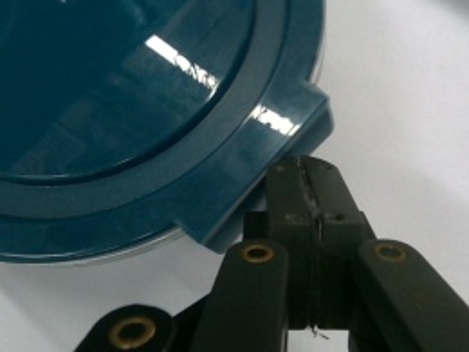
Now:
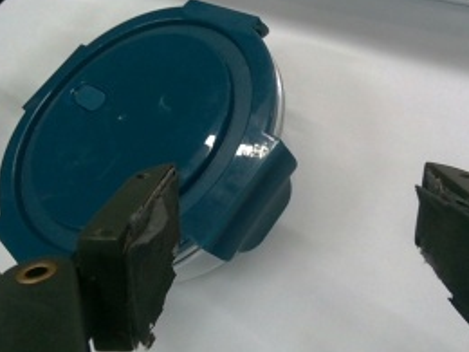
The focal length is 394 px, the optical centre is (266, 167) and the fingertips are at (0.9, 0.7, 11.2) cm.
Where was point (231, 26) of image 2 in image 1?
out of view
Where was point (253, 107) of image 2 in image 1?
[288, 35]
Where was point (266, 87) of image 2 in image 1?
[310, 8]
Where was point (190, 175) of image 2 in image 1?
[184, 122]
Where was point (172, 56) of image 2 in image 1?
out of view
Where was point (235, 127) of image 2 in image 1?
[257, 59]
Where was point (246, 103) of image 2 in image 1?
[276, 24]
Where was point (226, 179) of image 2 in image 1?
[240, 142]
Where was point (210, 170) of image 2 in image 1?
[212, 118]
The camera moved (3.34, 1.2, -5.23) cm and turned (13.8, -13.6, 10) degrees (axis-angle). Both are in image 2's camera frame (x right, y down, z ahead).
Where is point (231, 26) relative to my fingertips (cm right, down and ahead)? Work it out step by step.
In image 1: out of view, so can't triangulate
Depth by eye ≈ 19.0 cm
Right of the camera = (x − centre x) × depth / focal length = (231 − 266) × 19.0 / 394 = -1.7 cm
Down from the camera = (y − centre y) × depth / focal length = (26 − 167) × 19.0 / 394 = -6.8 cm
Offset = (right, down, depth) − fingertips = (-1.7, -6.8, 19.0) − (0.9, 0.7, 11.2) = (-2.6, -7.5, 7.8) cm
If I closed now, would that point be between the fingertips? no
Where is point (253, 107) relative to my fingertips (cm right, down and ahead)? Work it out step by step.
In image 1: (288, 35)
Lens distortion: small
Corrected for the turn = (288, 35) rotated by (-13.8, 13.6, -10) degrees = (366, 122)
Shift in x = 366 − 253 = 113 px
Pixels from centre = 366 − 266 = 100 px
Depth = (focal length × move right − pixels from centre × move ahead) / shift = (394 × 3.34 − 100 × (-5.23)) / 113 = (1315.96 − (-523)) / 113 = 1838.96 / 113 = 16.3 cm
Right of the camera = (x − centre x) × depth / focal length = (253 − 266) × 16.3 / 394 = -0.5 cm
Down from the camera = (y − centre y) × depth / focal length = (107 − 167) × 16.3 / 394 = -2.5 cm
Offset = (right, down, depth) − fingertips = (-0.5, -2.5, 16.3) − (0.9, 0.7, 11.2) = (-1.4, -3.2, 5.1) cm
If I closed now, would that point be between the fingertips? no
